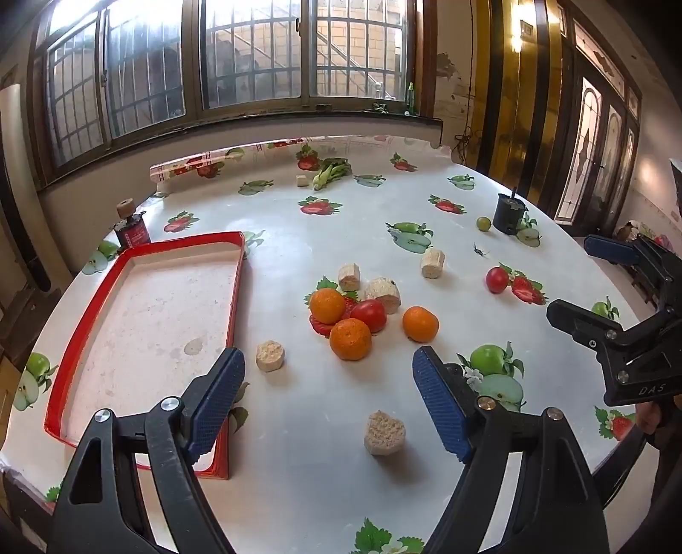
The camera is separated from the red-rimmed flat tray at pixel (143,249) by 32.7 cm.
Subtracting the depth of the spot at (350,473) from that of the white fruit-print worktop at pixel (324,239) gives 23.0 cm.
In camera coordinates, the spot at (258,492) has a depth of 13.5 cm.
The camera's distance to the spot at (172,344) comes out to 23.0 cm.
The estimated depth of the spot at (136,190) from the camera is 120.3 cm.
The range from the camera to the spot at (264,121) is 115.2 cm.
